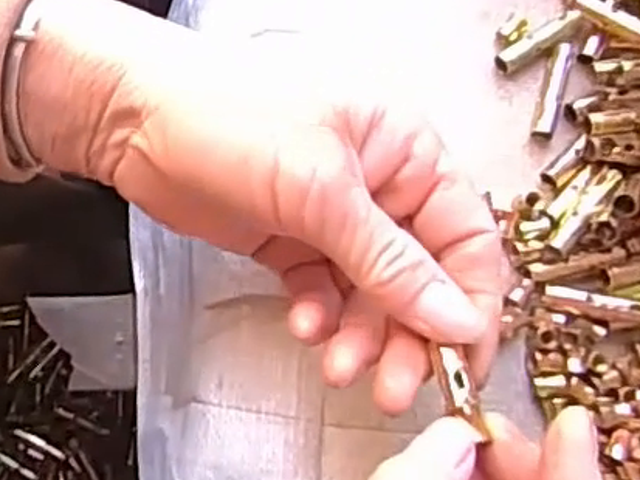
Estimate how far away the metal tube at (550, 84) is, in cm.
35.1
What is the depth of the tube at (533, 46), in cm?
35.6
